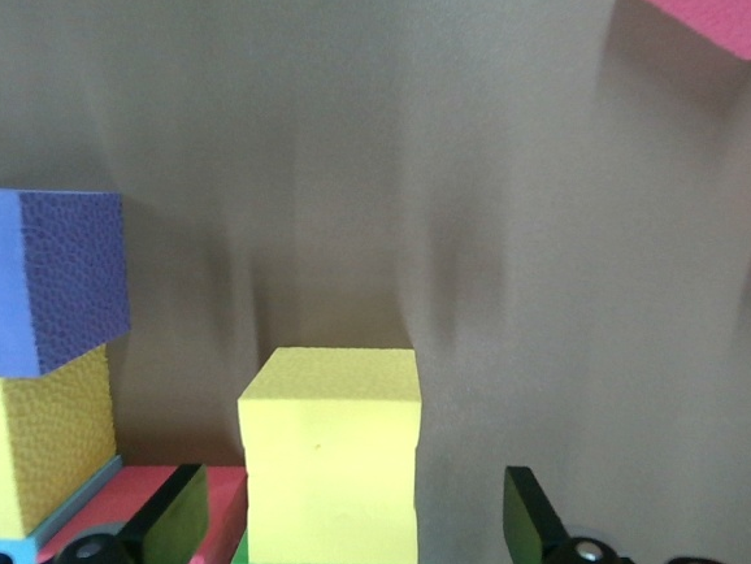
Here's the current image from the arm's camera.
[request] Suppose the blue-violet block seen at 44,280 gets towed away from the yellow block seen at 330,456. Which side of the blue-violet block seen at 44,280 is at the front, left or right?
[reply] Left
[request] If I widen the canvas only on the side opposite where the blue-violet block seen at 44,280 lies relative to the gripper, do I extend the left or right edge?
[reply] Right
[request] If a waterline drawn on the image rose steadily from its bottom edge, which of the blue-violet block seen at 44,280 or the yellow block seen at 330,456 would it reach last?
[reply] The blue-violet block
